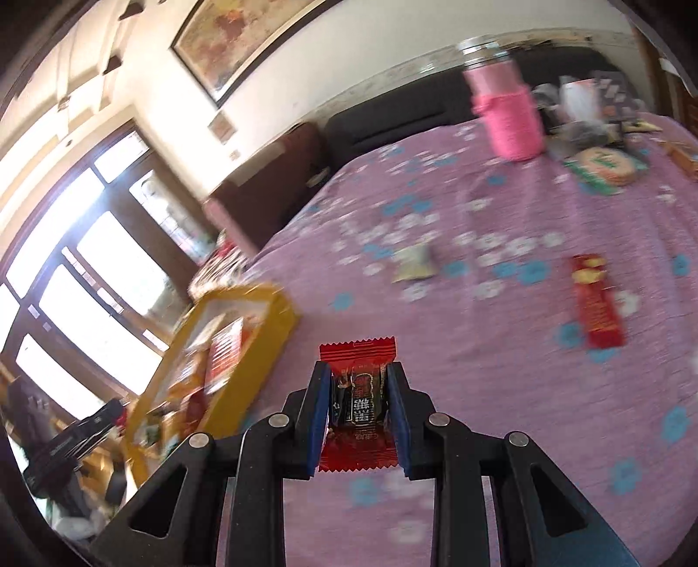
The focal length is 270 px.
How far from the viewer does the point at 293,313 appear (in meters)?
0.309

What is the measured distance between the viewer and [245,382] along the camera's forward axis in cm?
25.0

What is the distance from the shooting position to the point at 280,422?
0.241ft

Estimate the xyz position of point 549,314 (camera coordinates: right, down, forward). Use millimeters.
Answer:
(139, 10, 157)

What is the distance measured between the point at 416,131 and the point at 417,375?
4.679 feet

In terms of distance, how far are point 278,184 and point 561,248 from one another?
1.547m

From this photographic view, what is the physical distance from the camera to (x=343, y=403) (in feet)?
0.359

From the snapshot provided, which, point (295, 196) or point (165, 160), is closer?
point (295, 196)

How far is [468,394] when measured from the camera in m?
0.158

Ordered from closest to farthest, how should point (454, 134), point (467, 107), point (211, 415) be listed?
point (211, 415)
point (454, 134)
point (467, 107)

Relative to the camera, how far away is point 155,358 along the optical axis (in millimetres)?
2367

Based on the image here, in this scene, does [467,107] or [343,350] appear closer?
[343,350]

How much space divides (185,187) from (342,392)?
3.679 metres

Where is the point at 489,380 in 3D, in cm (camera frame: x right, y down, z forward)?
(8.8, 5.3, 15.6)

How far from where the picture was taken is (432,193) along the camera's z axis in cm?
31.9

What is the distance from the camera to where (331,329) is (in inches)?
10.70

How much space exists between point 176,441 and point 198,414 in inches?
1.71

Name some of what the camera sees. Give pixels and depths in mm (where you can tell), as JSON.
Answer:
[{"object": "small pale packet", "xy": [415, 261], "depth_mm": 271}, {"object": "long red packet", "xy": [598, 301]}, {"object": "yellow box", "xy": [258, 349], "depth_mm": 265}]
